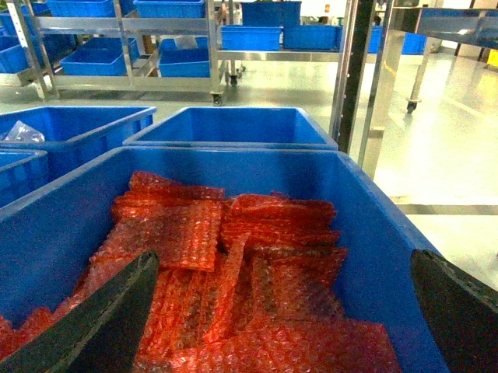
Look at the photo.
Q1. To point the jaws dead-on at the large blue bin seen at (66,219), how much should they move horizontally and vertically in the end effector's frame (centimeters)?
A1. It's 21.4cm to the left and 12.2cm down.

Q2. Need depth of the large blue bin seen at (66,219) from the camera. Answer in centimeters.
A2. It's 33.5cm away.

